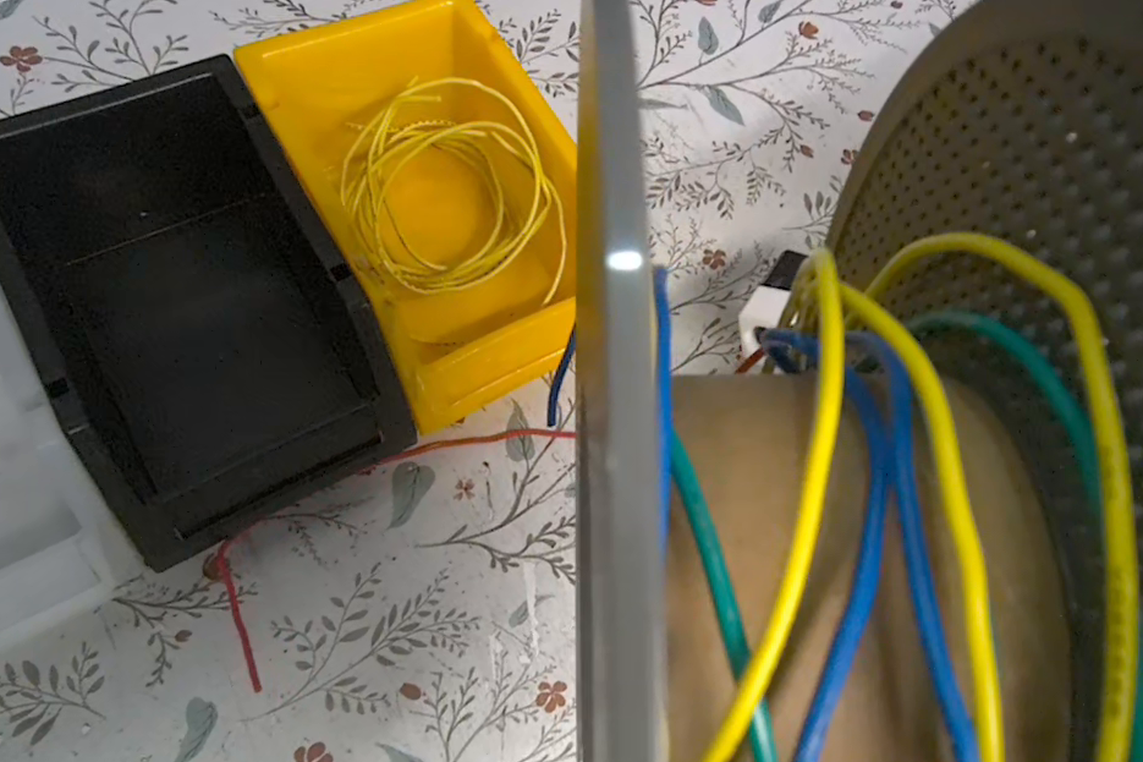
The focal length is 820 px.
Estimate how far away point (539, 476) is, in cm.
41.3
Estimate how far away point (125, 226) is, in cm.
40.8
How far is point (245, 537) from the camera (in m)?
0.376
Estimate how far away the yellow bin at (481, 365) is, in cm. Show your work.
True size ~ 18.5 cm
Edge pixels: (361, 16), (541, 378)
Size in pixels = sqrt((541 - 361)**2 + (378 - 16)**2) = 404 px
Distance from the camera = focal length * true size / size in pixels = 820 * 18.5 / 404 = 37.5 cm
